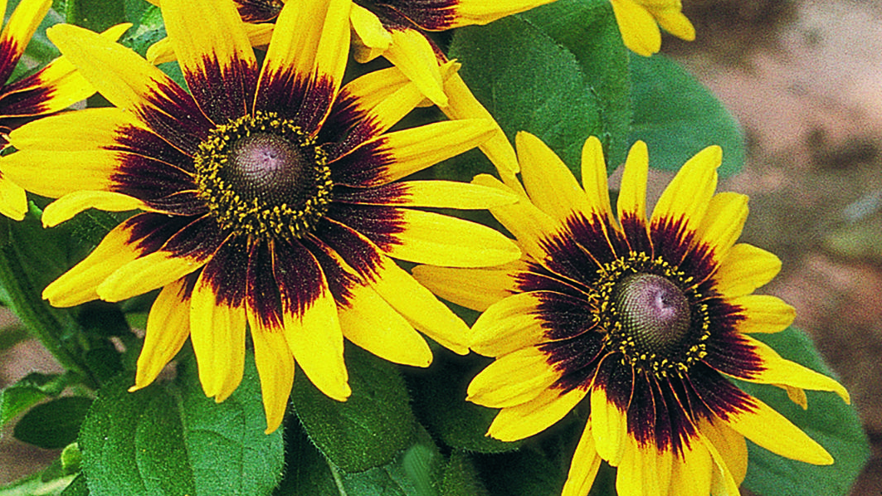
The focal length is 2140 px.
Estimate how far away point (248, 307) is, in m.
0.514
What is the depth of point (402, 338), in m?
0.507
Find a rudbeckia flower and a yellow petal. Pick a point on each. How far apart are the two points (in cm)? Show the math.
Rudbeckia flower: at (258, 189), depth ≈ 52.1 cm
Yellow petal: at (312, 41), depth ≈ 51.7 cm
Gap across the image ≈ 3.8 cm
Depth gap = 52.1 − 51.7 = 0.4 cm
Straight-line distance = √(gap across the image² + depth gap²) = √(3.8² + 0.4²) = 3.8 cm
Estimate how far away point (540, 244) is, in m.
0.544
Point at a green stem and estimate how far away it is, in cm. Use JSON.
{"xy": [38, 310], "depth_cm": 61.1}
